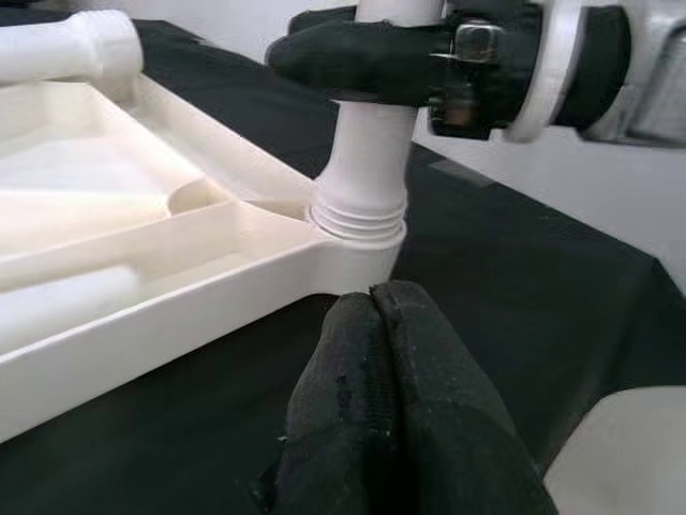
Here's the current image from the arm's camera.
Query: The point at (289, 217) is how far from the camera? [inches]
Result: 10.1
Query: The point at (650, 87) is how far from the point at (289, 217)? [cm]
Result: 18.1
